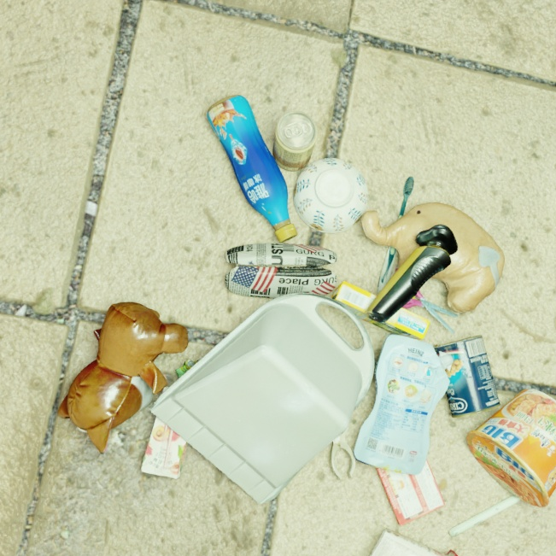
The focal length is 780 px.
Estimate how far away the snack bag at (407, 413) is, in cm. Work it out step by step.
Edges: (422, 340), (386, 469)
Physical size ≈ 19.1 cm
Size in the image = sqrt((422 - 386)^2 + (469 - 340)^2) = 134 px
Distance = focal length * physical size / size in the image = 780 * 19.1 / 134 = 111.2 cm
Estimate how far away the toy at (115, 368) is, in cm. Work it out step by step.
Edges: (158, 313), (89, 438)
Physical size ≈ 19.6 cm
Size in the image = sqrt((158 - 89)^2 + (438 - 313)^2) = 143 px
Distance = focal length * physical size / size in the image = 780 * 19.6 / 143 = 106.9 cm
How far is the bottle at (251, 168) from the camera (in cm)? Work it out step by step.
Edges: (222, 99), (289, 239)
Physical size ≈ 22.7 cm
Size in the image = sqrt((289 - 222)^2 + (239 - 99)^2) = 155 px
Distance = focal length * physical size / size in the image = 780 * 22.7 / 155 = 114.2 cm
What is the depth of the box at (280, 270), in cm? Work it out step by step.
Edges: (225, 274), (334, 274)
Physical size ≈ 15.9 cm
Size in the image = 334 - 225 = 109 px
Distance = focal length * physical size / size in the image = 780 * 15.9 / 109 = 113.8 cm
